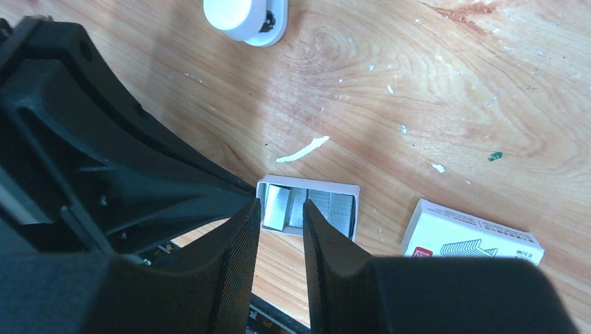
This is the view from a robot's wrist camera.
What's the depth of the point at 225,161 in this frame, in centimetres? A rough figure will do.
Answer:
roughly 19 cm
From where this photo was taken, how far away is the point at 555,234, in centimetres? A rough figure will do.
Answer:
roughly 14 cm
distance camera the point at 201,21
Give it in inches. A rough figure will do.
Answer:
roughly 7 in
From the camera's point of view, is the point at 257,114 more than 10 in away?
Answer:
no
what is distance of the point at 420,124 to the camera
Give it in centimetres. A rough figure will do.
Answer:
roughly 15 cm
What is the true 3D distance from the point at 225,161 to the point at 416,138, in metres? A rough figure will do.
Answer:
roughly 0.11 m
